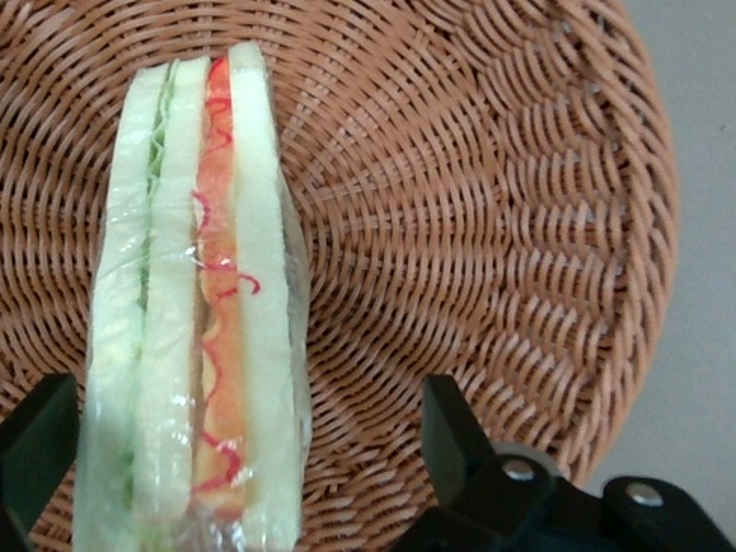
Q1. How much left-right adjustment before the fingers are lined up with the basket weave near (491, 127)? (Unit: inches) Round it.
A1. 3 inches to the right

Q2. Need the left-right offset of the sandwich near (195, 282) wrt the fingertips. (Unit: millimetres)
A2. 14 millimetres to the left

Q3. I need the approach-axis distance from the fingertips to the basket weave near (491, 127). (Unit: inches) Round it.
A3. about 3 inches

